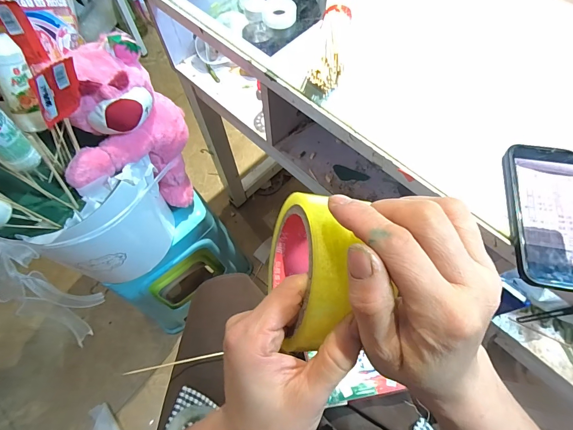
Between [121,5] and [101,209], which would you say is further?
[121,5]

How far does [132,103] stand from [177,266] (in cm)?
44.7

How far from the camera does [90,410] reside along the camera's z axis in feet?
2.960

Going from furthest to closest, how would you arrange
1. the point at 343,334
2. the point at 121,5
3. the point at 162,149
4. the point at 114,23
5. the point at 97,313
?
the point at 114,23 > the point at 121,5 > the point at 97,313 > the point at 162,149 > the point at 343,334

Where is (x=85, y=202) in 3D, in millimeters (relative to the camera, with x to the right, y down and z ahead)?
(-286, -18, 456)

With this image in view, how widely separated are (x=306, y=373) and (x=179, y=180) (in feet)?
1.785

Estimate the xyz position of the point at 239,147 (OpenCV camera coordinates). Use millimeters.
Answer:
(-187, -274, 1299)

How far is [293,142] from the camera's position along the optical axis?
1.945 feet

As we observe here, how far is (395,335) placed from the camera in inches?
5.96

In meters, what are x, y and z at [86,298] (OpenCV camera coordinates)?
(-0.378, 0.158, 0.607)

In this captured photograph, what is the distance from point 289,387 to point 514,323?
0.428m

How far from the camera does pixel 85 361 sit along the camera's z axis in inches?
39.53

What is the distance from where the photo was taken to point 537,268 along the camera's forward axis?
30.8cm

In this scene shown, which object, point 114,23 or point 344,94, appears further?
point 114,23

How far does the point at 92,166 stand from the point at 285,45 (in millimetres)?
323

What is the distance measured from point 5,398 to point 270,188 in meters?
1.062

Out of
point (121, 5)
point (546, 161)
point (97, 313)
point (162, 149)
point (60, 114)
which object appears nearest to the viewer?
point (546, 161)

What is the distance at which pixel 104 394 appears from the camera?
3.056 ft

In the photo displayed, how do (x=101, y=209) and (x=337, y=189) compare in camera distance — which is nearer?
(x=101, y=209)

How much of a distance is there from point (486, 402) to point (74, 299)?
0.662 metres

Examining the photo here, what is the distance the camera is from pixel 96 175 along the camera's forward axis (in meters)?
0.457

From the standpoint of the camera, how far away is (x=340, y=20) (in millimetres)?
447

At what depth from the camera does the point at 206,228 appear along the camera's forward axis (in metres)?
0.742
